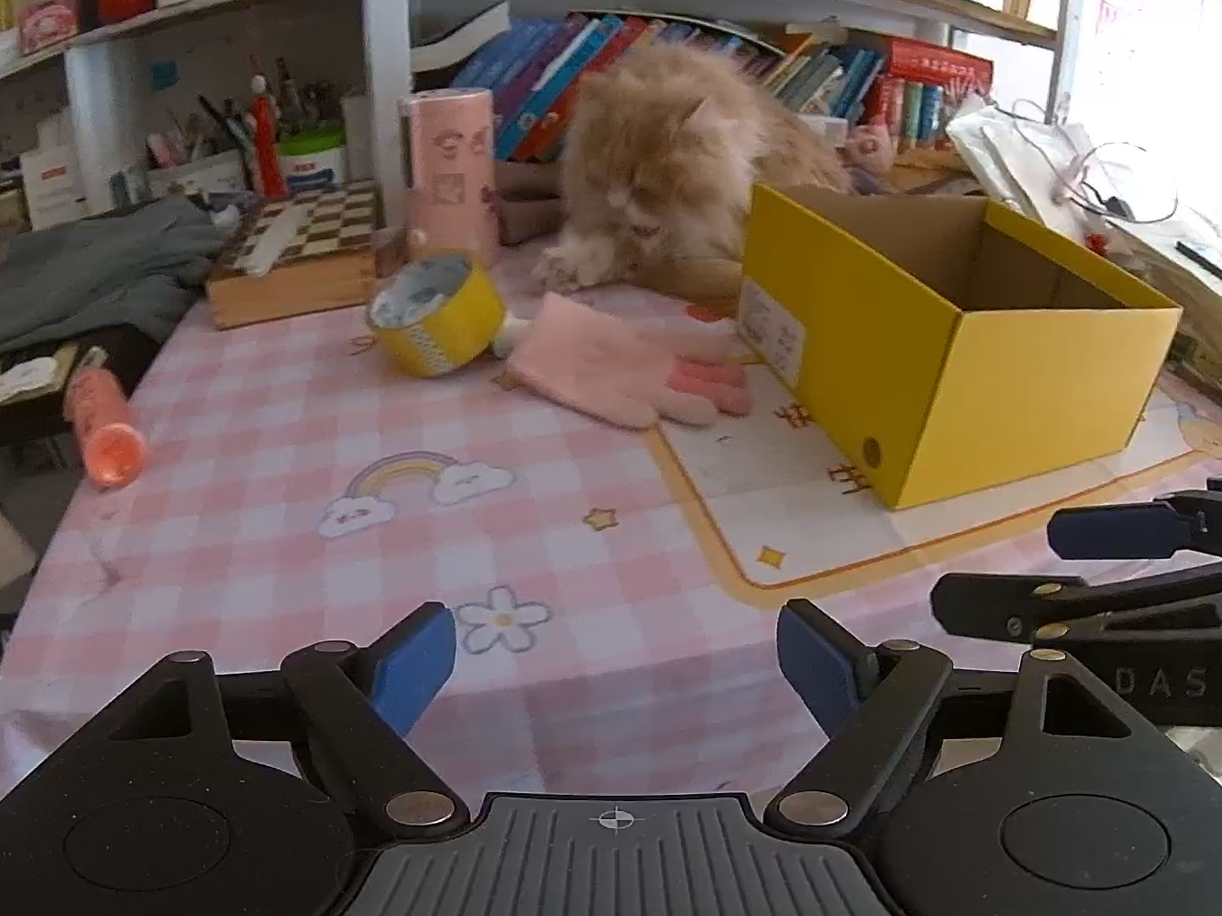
Q: Is the yellow tape roll at pixel column 439, row 310 over 15 cm wide?
A: no
Q: To get the fluffy orange cat at pixel column 673, row 136 over to the yellow tape roll at pixel column 439, row 310, would it have to go right or left in the image?
A: left
Q: Someone wants to drag the fluffy orange cat at pixel column 673, row 136 to the wooden chessboard box at pixel column 325, row 266. Do they drag it right or left in the picture?
A: left
Q: Image-space vertical direction needed to move the yellow tape roll at pixel column 439, row 310 onto the fluffy orange cat at pixel column 673, row 136: up or down?
A: up
